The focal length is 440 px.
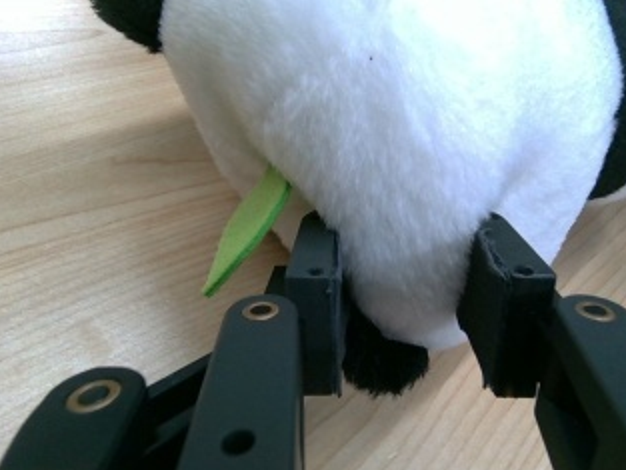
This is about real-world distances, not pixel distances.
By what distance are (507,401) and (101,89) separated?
190 millimetres

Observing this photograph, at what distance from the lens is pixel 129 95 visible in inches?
6.61

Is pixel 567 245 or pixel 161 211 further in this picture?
pixel 567 245

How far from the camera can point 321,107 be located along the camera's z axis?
0.078 meters

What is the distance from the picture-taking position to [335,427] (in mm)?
134

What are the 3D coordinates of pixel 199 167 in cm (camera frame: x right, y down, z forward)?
(-4.1, -2.5, 16.3)

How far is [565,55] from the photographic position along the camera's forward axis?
10.2 centimetres

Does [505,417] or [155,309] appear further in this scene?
[505,417]

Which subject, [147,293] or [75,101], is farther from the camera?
[75,101]

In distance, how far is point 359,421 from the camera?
0.137m

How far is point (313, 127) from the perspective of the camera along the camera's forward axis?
0.080 metres

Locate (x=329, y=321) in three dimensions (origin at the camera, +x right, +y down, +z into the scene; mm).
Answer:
(3, 15, 77)

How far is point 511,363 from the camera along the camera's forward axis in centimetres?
7.0

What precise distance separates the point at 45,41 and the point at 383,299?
6.27 inches

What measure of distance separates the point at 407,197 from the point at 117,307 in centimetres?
9.3

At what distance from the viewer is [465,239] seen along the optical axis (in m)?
0.082

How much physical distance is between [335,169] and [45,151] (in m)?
0.111
